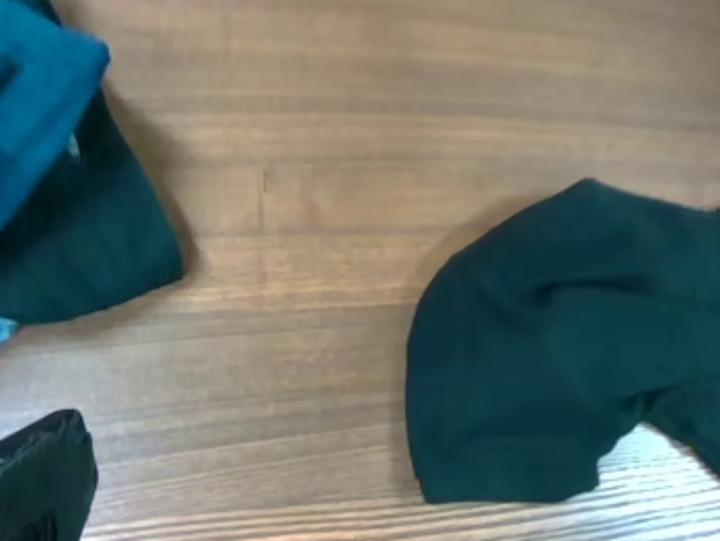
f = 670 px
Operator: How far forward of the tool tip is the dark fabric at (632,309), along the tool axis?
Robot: 0.339 m
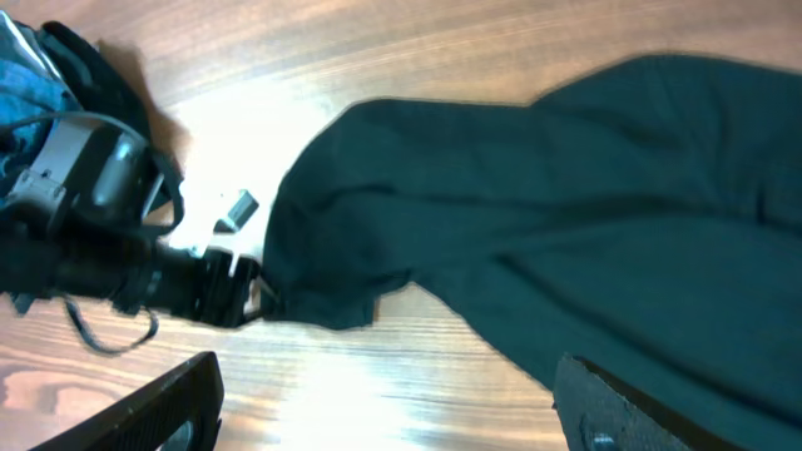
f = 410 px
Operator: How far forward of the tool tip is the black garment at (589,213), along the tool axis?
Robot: 0.245 m
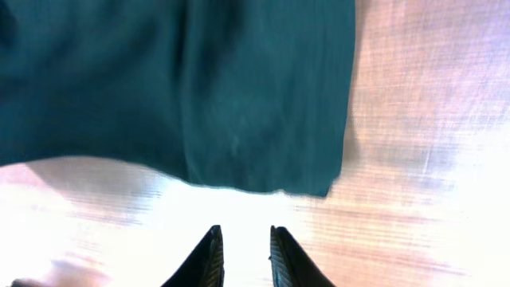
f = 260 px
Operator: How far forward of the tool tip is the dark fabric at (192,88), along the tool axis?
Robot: 0.095 m
